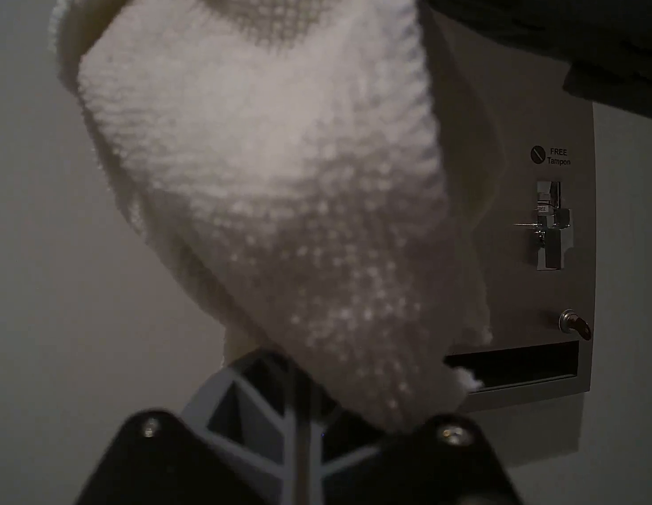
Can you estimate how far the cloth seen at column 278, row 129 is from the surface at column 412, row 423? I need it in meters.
0.060 m
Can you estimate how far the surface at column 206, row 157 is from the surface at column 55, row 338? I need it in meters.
0.340 m
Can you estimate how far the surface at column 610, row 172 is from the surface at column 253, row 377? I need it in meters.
0.487 m
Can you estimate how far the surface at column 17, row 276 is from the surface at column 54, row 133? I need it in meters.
0.121 m
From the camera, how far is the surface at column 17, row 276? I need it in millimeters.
322 mm
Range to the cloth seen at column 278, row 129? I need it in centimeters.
7.0 cm
